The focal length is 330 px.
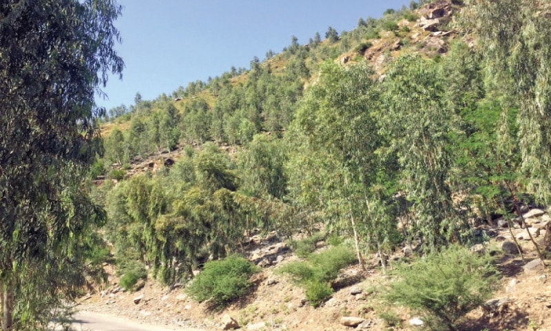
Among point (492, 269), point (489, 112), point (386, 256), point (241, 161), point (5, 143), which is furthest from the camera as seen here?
point (241, 161)

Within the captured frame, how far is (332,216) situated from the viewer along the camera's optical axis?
19391 mm

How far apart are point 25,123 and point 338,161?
13.0 meters

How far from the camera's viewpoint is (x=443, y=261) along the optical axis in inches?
442

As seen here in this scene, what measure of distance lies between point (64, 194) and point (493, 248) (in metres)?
16.3

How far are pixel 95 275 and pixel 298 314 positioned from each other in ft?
32.4

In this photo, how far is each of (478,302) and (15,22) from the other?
48.1 feet

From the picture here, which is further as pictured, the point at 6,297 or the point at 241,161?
the point at 241,161

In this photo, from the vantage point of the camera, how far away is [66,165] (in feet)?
27.9

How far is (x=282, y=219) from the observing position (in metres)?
25.3

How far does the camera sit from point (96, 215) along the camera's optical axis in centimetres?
903

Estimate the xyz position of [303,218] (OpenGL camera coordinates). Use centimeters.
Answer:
(217, -415, -2600)

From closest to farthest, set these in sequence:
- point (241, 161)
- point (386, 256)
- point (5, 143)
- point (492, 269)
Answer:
point (5, 143) → point (492, 269) → point (386, 256) → point (241, 161)

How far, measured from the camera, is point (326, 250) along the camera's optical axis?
18406mm

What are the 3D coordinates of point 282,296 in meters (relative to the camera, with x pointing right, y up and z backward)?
(0.37, -7.38, -18.92)

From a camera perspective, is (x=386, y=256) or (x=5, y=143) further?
(x=386, y=256)

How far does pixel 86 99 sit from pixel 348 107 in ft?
38.2

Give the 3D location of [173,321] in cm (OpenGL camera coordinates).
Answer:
(-635, -971, -2092)

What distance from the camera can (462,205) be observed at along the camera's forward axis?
14.9m

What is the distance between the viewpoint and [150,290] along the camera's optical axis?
28859 millimetres

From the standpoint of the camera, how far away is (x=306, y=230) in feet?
94.5

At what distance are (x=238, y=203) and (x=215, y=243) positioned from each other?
12.4 feet

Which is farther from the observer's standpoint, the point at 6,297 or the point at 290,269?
the point at 290,269
